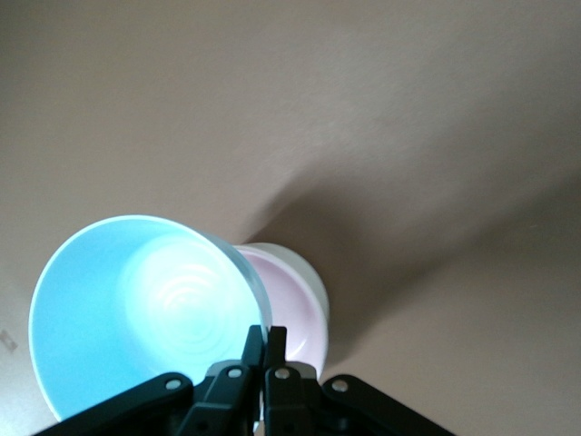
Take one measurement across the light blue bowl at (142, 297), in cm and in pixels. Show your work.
Actual size ~ 10.8 cm
Edge pixels: (29, 334), (255, 273)
Size in pixels = sqrt((255 - 29)**2 + (334 - 273)**2) = 234 px
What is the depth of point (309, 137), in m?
0.249
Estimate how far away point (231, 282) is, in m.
0.187
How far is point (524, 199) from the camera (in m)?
0.208
